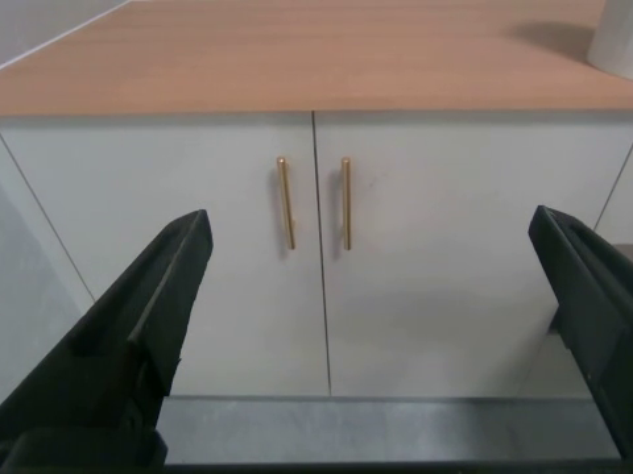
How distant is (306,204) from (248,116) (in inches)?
6.03

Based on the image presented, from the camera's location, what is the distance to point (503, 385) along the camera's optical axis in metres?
0.929

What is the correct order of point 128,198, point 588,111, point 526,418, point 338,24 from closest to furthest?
point 588,111
point 128,198
point 338,24
point 526,418

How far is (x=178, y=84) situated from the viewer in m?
0.552

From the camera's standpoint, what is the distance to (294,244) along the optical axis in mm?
648

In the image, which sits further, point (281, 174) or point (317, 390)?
point (317, 390)

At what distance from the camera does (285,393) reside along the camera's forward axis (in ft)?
3.247

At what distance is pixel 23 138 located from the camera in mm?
571

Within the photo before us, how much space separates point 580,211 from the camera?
60.8 cm

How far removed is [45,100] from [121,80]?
9.2 cm

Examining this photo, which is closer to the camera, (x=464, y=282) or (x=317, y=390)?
(x=464, y=282)

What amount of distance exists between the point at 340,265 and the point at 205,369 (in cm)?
42.4

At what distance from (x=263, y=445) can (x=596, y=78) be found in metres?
0.993

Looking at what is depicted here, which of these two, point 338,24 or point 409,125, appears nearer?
point 409,125

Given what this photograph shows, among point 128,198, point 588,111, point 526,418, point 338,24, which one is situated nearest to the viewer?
point 588,111

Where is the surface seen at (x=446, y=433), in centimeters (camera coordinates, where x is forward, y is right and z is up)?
(100.8, 31.6, -47.9)

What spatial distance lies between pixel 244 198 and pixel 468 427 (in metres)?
0.811

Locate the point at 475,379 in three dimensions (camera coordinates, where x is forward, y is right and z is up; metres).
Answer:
(0.919, 0.353, -0.317)

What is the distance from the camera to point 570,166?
1.840 feet

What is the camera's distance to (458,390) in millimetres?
952

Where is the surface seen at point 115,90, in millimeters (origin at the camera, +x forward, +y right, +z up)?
(547, -250, 184)

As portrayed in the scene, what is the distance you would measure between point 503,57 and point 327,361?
2.139 ft

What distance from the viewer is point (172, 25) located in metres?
0.829
